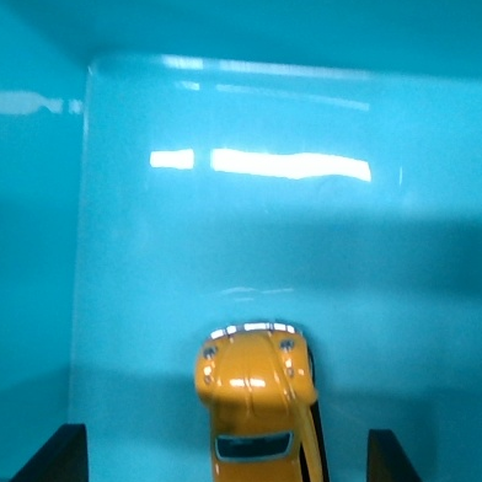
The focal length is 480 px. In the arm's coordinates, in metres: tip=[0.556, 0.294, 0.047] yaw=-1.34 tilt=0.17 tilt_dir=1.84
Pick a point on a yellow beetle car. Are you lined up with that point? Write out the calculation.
Yellow beetle car: pixel (252, 371)
Going straight down, the gripper lands at: (238, 435)
Error right in the image ≈ 0.004 m
Error up in the image ≈ 0.023 m
Image right, in the arm's axes = (cos(yaw), sin(yaw)) = (cos(-1.34), sin(-1.34)) = (0.229, -0.973)
Image up, in the arm's axes = (-sin(yaw), cos(yaw)) = (0.973, 0.229)
Move = error right · image right + error up · image up = 0.004 · (0.229, -0.973) + 0.023 · (0.973, 0.229) = (0.023, 0.001) m
Goal = tip + move = (0.556, 0.294) + (0.023, 0.001) = (0.579, 0.295) m
Distance to move = √(0.023² + 0.001²) = 0.023 m
Lined up (within 0.02 m)? 0.023 ≥ 0.02, so no
